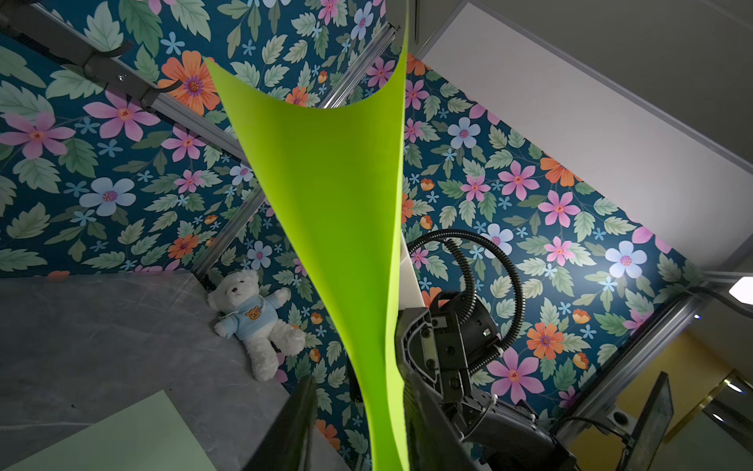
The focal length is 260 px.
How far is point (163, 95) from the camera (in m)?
0.436
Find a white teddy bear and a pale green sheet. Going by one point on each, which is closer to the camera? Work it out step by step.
White teddy bear: pixel (252, 321), depth ≈ 75.1 cm
Pale green sheet: pixel (142, 439), depth ≈ 43.1 cm
Depths: 43.1 < 75.1
Closer to the camera: pale green sheet
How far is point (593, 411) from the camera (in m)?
0.631
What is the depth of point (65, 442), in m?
0.364
